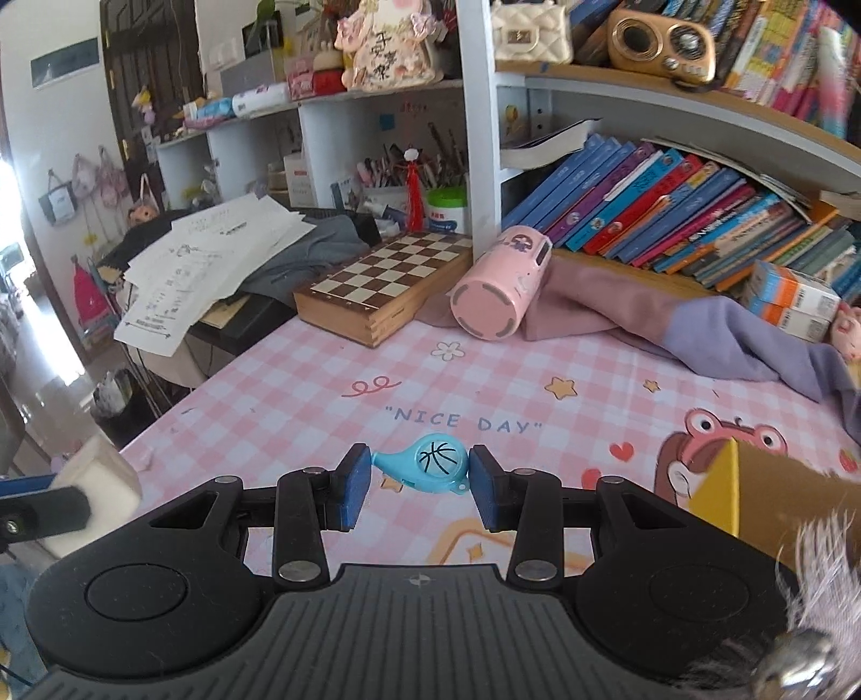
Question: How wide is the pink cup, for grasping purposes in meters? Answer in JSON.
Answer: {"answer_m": 0.081}

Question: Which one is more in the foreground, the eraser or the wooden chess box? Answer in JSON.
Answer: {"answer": "eraser"}

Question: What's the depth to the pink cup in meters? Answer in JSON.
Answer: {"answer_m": 0.426}

